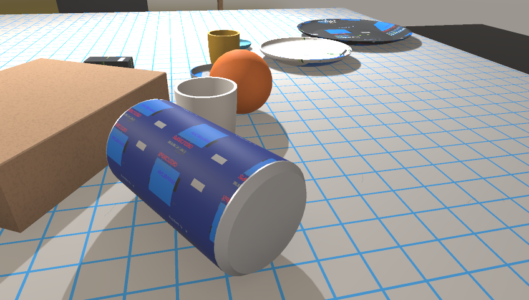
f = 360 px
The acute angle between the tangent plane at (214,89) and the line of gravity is 3 deg.
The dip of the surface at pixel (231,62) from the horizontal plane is 38 deg.
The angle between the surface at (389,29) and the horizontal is 22 deg.
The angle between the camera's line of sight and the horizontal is 30 deg.
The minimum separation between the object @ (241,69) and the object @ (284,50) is 5 inches.
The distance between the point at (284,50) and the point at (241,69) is 11 inches.
